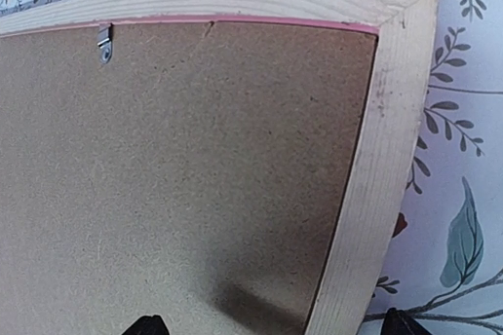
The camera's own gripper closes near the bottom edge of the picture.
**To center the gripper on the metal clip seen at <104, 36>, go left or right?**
The answer is left.

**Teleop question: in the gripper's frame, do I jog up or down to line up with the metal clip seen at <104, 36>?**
It's up.

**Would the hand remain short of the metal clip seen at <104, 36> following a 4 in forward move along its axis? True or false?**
False.

